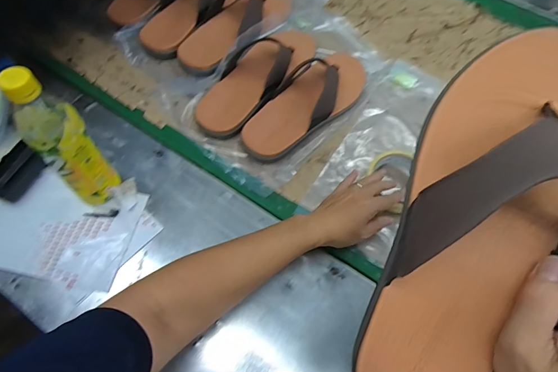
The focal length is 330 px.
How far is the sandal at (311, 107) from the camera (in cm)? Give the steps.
Endpoints: (243, 147), (359, 61)
Real span ≈ 24.8 cm
Apparent span = sqrt((359 - 243)^2 + (147 - 61)^2) = 144 px
Depth = focal length * real span / apparent span = 330 * 24.8 / 144 = 56.8 cm
